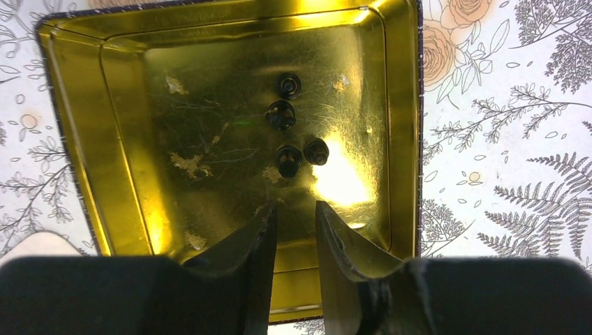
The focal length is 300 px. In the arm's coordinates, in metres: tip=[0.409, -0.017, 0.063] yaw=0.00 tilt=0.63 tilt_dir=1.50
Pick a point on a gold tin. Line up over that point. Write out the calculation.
Gold tin: at (209, 139)
Spot straight below the gripper: (294, 178)
Gap right in the picture ≈ -0.053 m
Gap up in the picture ≈ 0.027 m
Picture right, in the arm's axes = (cos(yaw), sin(yaw)) = (cos(0.00), sin(0.00)) = (1.000, 0.000)
Picture up, in the arm's axes = (-sin(yaw), cos(yaw)) = (0.000, 1.000)
Move = gap right × picture right + gap up × picture up = -0.053 × (1.000, 0.000) + 0.027 × (0.000, 1.000) = (-0.053, 0.027) m
Goal = tip + move = (0.409, -0.017) + (-0.053, 0.027) = (0.356, 0.010) m
Length of the move = √((-0.053)² + 0.027²) = 0.059 m
Lined up before moving (within 0.02 m)? 0.059 ≥ 0.02, so no
